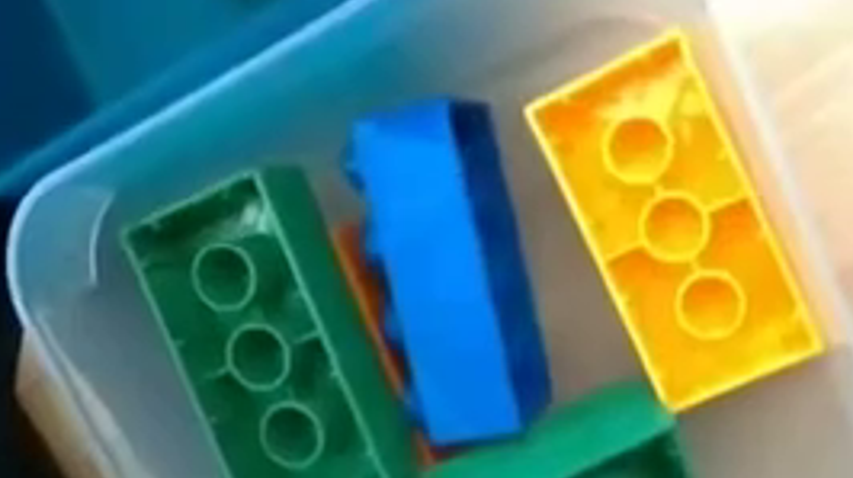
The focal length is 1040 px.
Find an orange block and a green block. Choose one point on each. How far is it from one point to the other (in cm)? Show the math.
Orange block: pixel (633, 133), depth ≈ 18.5 cm
Green block: pixel (232, 261), depth ≈ 19.6 cm
Gap across the image ≈ 7.7 cm
Depth gap = 19.6 - 18.5 = 1.1 cm
Straight-line distance = sqrt(gap across the image^2 + depth gap^2) = sqrt(7.7^2 + 1.1^2) = 7.8 cm
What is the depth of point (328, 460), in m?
0.203
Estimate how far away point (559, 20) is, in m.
0.213
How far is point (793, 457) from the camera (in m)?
0.220
